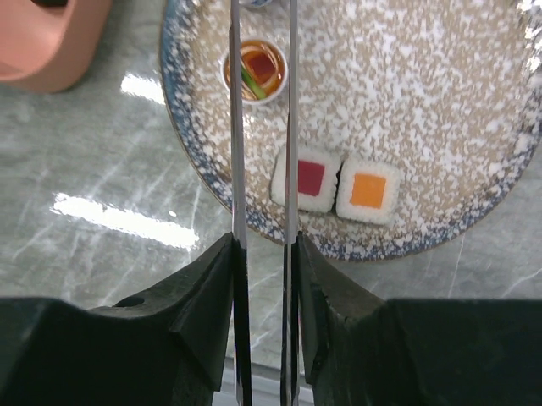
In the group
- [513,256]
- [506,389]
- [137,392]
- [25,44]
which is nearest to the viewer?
[506,389]

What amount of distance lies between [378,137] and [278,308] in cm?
14.8

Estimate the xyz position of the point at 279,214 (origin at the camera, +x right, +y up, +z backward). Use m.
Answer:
(0.001, -0.009, -0.234)

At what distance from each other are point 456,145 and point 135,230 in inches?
9.64

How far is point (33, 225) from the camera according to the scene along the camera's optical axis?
0.241 meters

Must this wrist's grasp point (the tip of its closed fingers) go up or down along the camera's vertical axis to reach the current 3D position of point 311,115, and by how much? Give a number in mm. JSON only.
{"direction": "up", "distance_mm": 79}

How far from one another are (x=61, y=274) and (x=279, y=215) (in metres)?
0.168

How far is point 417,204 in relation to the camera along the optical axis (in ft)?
0.796

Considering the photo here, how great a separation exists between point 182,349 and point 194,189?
0.614ft

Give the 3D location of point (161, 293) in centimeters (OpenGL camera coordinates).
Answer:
(-2.9, -2.3, -8.3)

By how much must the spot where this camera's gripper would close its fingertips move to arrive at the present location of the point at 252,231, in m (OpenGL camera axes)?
(-0.013, -0.004, -0.100)

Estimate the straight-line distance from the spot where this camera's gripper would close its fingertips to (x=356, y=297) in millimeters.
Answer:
74

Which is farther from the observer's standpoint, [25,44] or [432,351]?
[25,44]

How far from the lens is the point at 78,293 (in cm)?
24.6

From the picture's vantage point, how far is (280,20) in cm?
23.0

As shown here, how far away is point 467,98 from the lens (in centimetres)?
24.1

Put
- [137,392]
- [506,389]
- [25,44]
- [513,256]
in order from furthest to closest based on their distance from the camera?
[513,256]
[25,44]
[137,392]
[506,389]

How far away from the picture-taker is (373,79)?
236 mm

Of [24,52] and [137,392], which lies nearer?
[137,392]

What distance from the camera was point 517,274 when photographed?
0.261m

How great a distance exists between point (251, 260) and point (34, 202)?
0.164 m

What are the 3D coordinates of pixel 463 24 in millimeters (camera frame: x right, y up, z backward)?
(134, 127, -237)

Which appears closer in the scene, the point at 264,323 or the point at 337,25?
the point at 337,25

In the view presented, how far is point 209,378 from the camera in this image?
0.089 m

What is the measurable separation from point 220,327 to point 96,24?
0.218m

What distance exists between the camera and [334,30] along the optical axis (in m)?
0.233

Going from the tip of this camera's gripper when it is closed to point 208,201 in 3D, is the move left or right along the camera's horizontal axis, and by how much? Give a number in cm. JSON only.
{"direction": "left", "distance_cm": 4.5}
